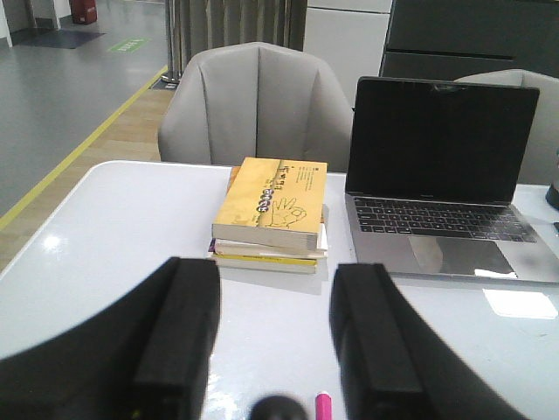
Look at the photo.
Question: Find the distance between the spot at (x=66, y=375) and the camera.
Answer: Roughly 6.4 cm

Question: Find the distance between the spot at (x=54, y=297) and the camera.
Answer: Roughly 53.3 cm

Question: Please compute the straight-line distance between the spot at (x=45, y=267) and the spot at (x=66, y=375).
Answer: Roughly 59.3 cm

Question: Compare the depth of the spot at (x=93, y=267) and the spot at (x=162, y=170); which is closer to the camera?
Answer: The spot at (x=93, y=267)

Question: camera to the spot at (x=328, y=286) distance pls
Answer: Roughly 57.8 cm

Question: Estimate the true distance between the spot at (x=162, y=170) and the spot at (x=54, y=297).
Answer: Roughly 34.5 cm

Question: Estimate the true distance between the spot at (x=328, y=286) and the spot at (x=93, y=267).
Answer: Roughly 31.9 cm

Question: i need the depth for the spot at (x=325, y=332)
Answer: Roughly 51.0 cm

